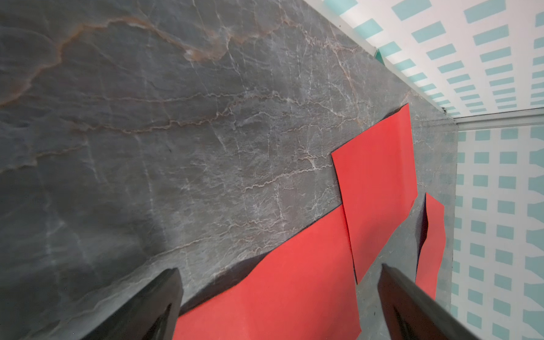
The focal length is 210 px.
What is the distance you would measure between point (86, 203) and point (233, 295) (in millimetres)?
93

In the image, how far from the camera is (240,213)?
0.441 ft

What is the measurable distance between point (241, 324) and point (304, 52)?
0.19 meters

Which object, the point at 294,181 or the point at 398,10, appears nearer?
the point at 294,181

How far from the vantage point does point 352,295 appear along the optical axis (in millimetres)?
223

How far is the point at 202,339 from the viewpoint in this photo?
12.1cm

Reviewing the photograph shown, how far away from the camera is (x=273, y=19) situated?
0.476 feet

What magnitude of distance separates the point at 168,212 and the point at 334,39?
0.19m

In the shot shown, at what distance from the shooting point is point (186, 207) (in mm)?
114

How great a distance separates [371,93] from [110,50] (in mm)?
240

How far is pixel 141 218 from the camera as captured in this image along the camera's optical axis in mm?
101

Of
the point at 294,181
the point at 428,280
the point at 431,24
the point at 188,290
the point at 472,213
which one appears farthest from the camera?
the point at 472,213

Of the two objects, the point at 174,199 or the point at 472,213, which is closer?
the point at 174,199

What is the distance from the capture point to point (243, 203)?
13.5 centimetres

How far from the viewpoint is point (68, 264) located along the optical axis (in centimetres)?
8.6

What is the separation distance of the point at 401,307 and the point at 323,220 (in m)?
0.11

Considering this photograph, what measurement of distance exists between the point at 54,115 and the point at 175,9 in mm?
72

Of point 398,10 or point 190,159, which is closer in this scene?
point 190,159

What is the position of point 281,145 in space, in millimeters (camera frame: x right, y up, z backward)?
(7, 17, -154)

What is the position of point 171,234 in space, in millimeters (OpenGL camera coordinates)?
(-53, -32, -110)

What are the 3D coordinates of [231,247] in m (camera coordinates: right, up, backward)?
(-0.026, -0.046, -0.131)

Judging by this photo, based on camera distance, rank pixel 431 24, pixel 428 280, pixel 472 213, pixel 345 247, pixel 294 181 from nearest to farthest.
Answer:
pixel 294 181
pixel 345 247
pixel 431 24
pixel 428 280
pixel 472 213

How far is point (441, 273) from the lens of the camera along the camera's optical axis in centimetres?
46.4
